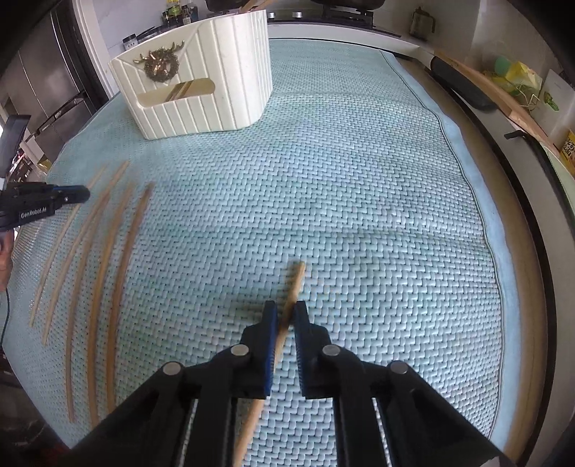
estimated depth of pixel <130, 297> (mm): 134
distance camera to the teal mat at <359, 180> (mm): 170
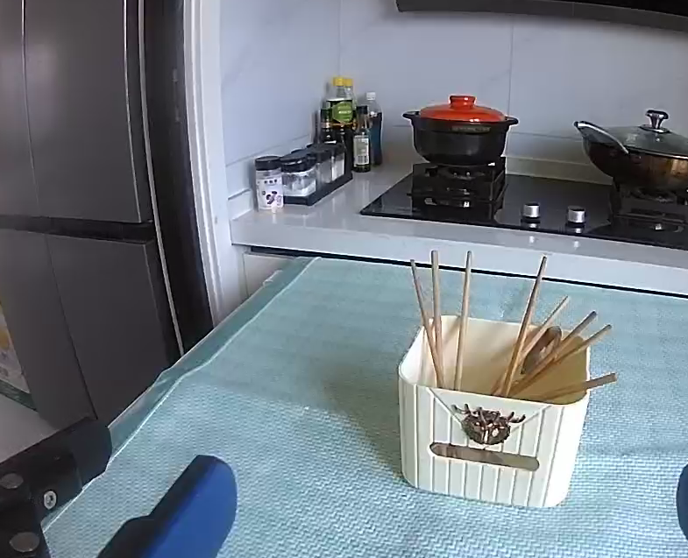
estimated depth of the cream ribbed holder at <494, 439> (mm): 424
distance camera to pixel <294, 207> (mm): 1150
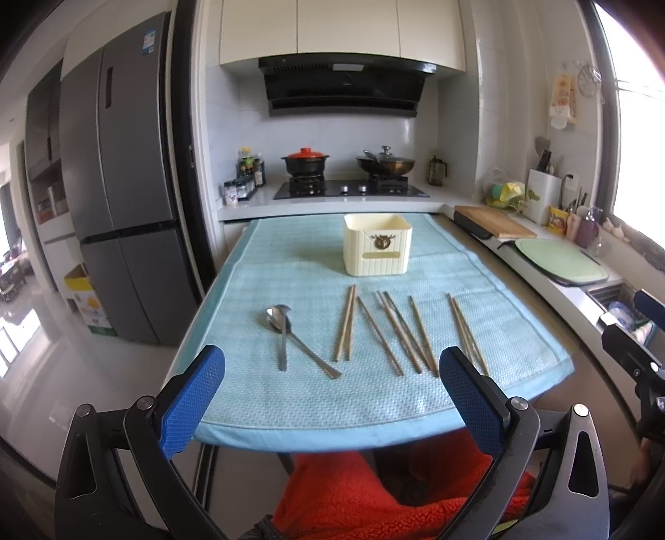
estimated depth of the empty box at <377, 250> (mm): 615
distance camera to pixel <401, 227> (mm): 668
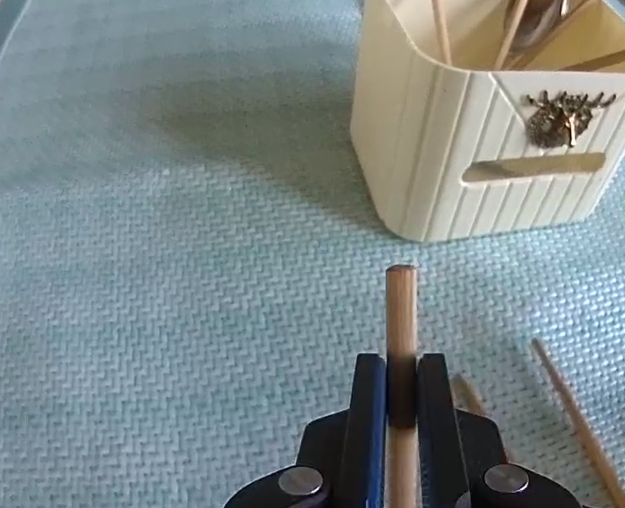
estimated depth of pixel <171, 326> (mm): 295
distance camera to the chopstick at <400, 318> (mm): 127
